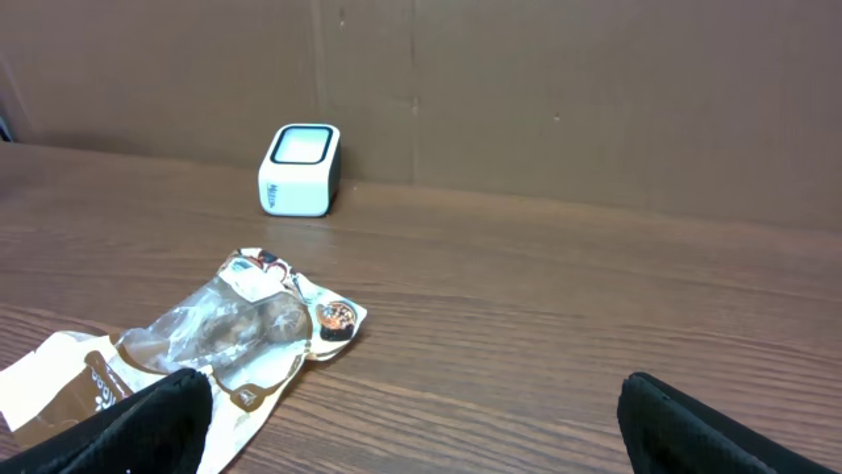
Is it a move to the right to line the TCP up with the packet?

nope

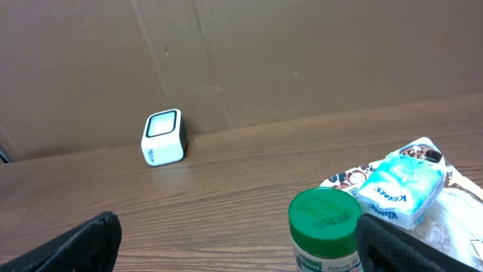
Is it a move to the right to line the TCP up with the teal packet?

yep

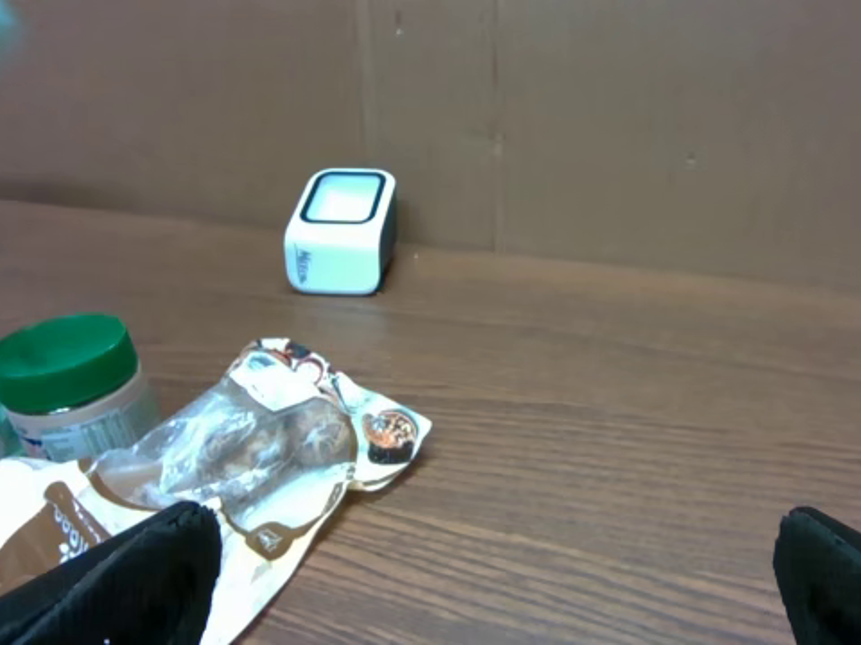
Is it a move to the right to line the TCP up with the round green lid?

nope

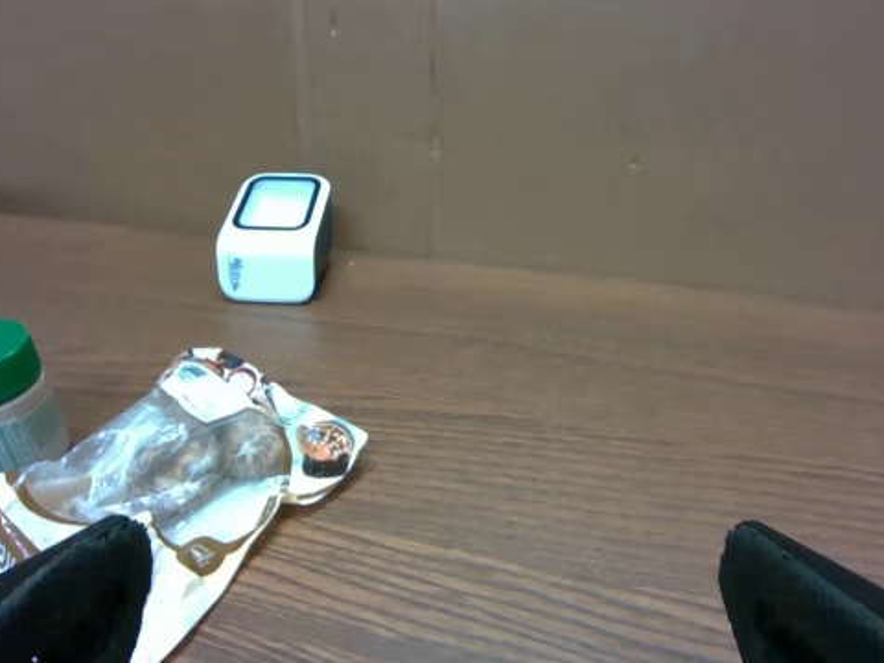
Is it a move to the right to line the TCP up with the packet seen at (220, 450)?

nope

